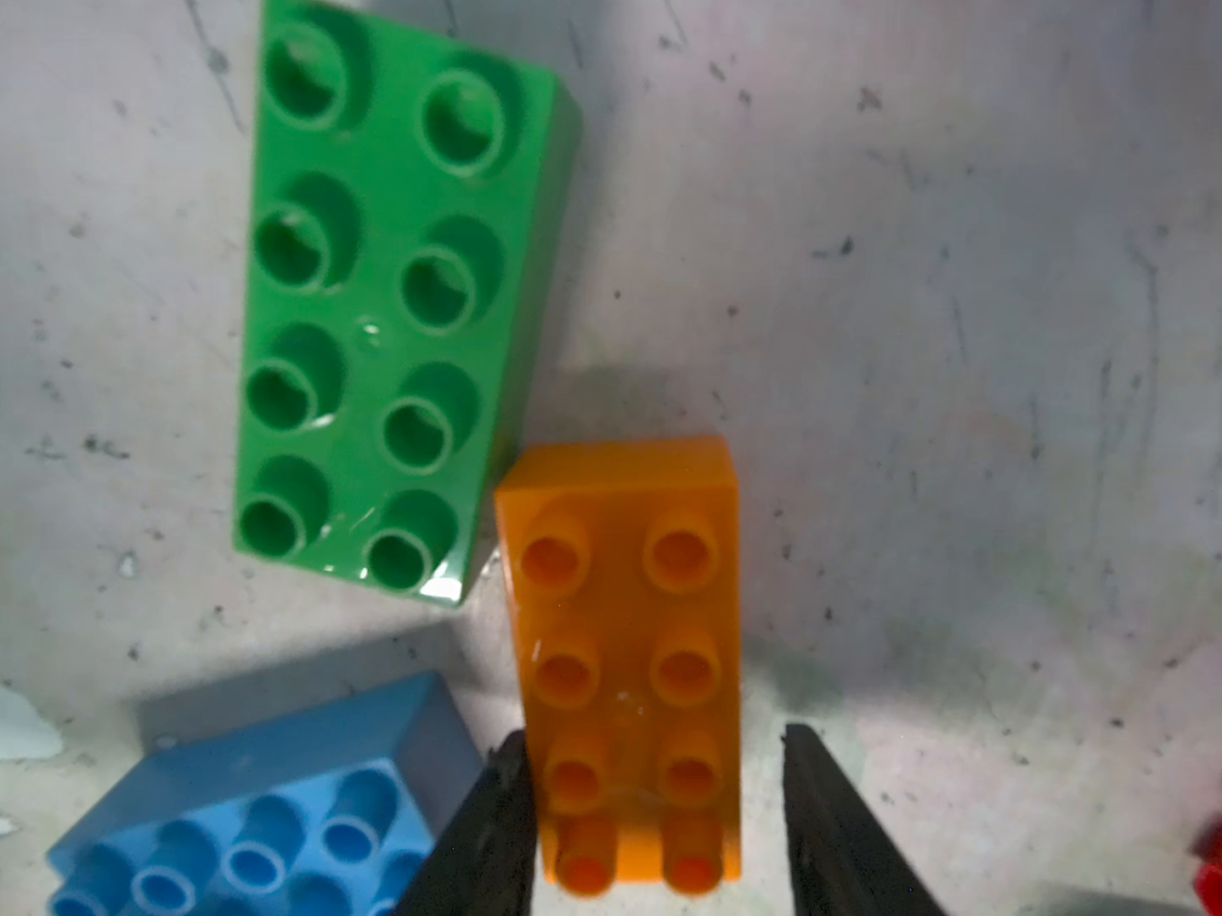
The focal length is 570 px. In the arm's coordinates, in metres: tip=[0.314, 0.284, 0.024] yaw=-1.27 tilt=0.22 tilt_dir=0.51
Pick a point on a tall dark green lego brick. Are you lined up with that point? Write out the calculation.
Tall dark green lego brick: pixel (414, 154)
Going straight down, the gripper lands at: (650, 753)
Gap right in the picture ≈ -0.026 m
Gap up in the picture ≈ 0.084 m
Picture right, in the arm's axes = (cos(yaw), sin(yaw)) = (cos(-1.27), sin(-1.27)) = (0.296, -0.955)
Picture up, in the arm's axes = (-sin(yaw), cos(yaw)) = (0.955, 0.296)
Move = gap right · picture right + gap up · picture up = -0.026 · (0.296, -0.955) + 0.084 · (0.955, 0.296) = (0.073, 0.050) m
Target = tip + move = (0.314, 0.284) + (0.073, 0.050) = (0.387, 0.334) m
Length of the move = √(0.073² + 0.050²) = 0.088 m
Lined up (within 0.02 m)? 0.088 ≥ 0.02, so no
